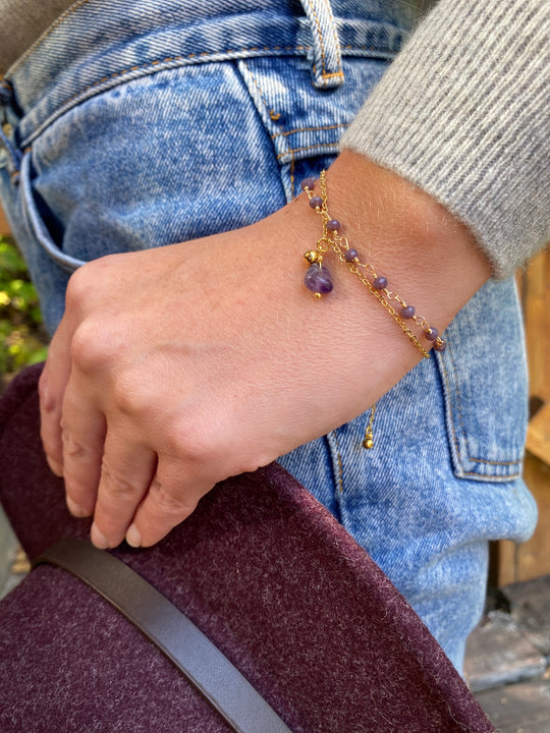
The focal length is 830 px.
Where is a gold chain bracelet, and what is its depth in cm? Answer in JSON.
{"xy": [361, 270], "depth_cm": 23.2}
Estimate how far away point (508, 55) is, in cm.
21.3
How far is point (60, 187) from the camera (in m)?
0.28
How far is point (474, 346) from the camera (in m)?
0.28
